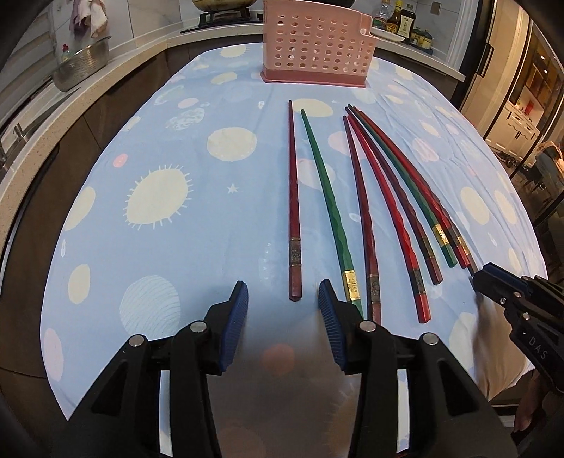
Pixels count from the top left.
### farther from camera: the desk @ column 158, row 218 or the surface at column 190, row 306?
The desk @ column 158, row 218

### Okay, how far behind the surface at column 158, row 191 does the pink holder @ column 317, row 46 sit?
0.070 metres

### What's the camera depth reading for the surface at column 354, row 393?
0.094 metres

### In this image, is the surface at column 332, row 363 over 0.071 metres away from the camera? (Y/N)
Y

